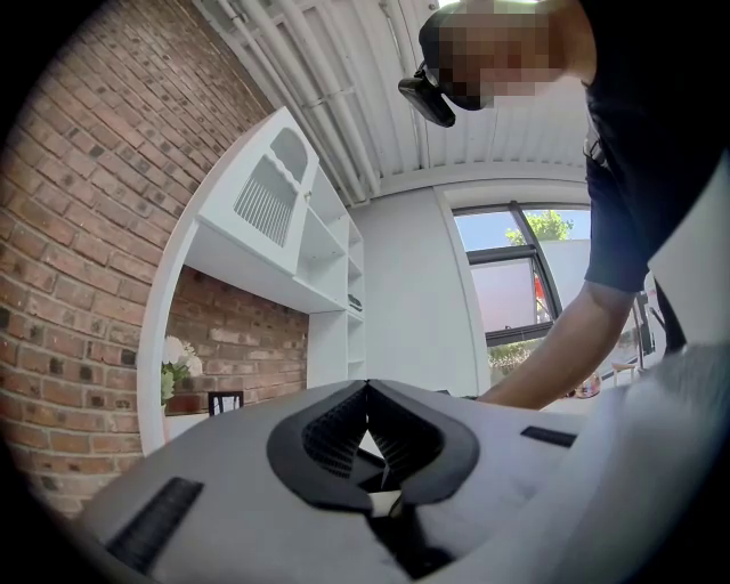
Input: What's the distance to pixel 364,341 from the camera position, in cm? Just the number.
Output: 110.2
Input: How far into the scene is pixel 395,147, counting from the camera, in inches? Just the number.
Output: 60.6
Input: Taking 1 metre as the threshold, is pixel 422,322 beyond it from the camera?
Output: Yep
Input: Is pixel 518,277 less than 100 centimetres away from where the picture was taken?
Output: Nope
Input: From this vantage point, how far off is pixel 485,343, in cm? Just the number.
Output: 113.5
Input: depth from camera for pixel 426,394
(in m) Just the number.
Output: 0.083
